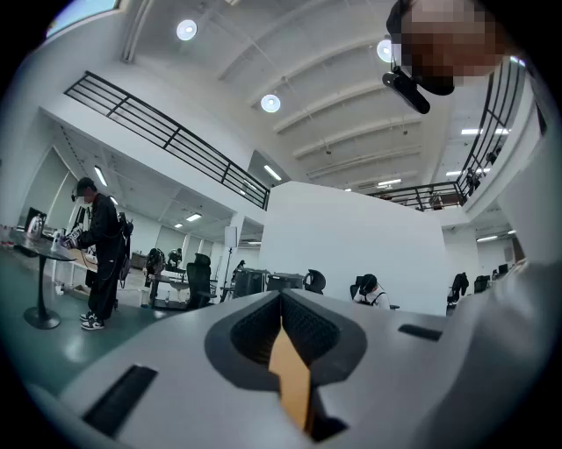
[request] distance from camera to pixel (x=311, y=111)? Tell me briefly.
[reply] Estimated at 14 ft.
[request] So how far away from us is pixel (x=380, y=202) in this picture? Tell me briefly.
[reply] Approximately 8 ft.
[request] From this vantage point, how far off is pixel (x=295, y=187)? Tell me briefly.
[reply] Roughly 13 ft.
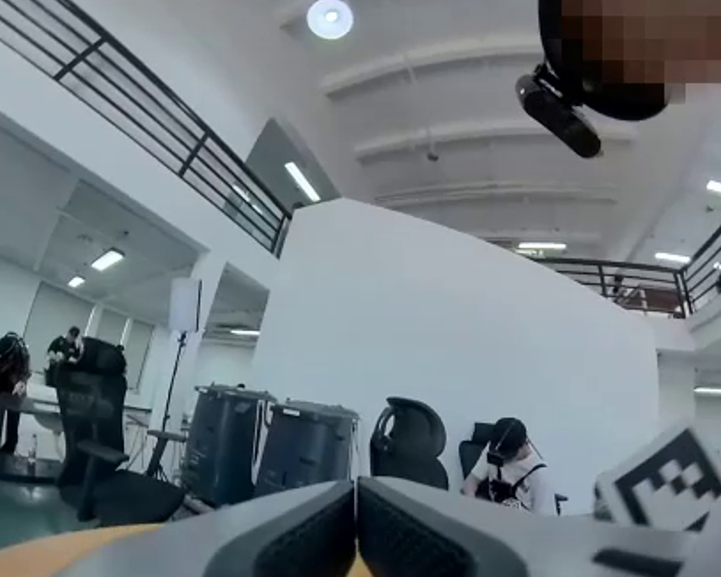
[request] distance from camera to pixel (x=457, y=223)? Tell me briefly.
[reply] Estimated at 28 ft.
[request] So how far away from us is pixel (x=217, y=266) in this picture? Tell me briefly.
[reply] Approximately 9 ft.
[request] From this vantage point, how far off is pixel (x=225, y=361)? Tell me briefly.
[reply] Roughly 21 ft.
